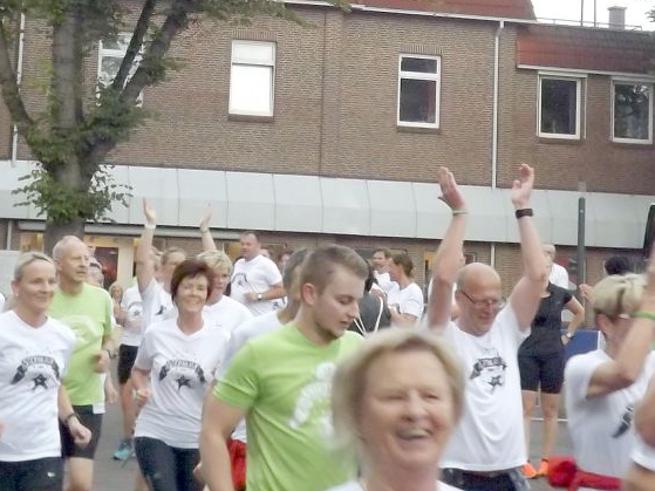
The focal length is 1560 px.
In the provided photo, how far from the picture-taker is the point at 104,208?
22.9 metres

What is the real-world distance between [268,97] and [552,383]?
20938mm

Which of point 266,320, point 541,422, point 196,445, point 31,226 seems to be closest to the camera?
point 266,320

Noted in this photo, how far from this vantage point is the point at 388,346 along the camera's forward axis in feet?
10.3

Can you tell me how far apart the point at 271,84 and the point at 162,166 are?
308 cm

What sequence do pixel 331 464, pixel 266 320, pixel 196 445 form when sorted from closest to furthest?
pixel 331 464, pixel 266 320, pixel 196 445

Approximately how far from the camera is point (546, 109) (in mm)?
36955

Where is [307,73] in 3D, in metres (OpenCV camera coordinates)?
(-0.44, -3.85, 34.88)

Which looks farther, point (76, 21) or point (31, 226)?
point (31, 226)

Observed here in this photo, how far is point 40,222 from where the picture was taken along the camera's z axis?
34018mm

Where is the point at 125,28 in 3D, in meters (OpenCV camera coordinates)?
(-3.05, -3.28, 23.73)

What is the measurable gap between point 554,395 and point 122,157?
20.4 metres

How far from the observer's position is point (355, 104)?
116ft

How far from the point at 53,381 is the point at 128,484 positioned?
20.4 ft

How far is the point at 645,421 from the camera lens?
2.75 m

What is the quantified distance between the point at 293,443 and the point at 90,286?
178 inches

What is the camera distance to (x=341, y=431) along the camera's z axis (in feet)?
10.5

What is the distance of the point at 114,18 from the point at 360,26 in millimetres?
12868

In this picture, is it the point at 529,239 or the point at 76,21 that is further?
the point at 76,21

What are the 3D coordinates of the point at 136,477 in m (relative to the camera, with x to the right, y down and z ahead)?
(-1.57, 1.90, 12.79)

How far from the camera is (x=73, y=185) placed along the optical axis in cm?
2296

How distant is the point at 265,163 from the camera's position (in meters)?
34.9

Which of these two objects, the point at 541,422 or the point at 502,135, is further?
the point at 502,135
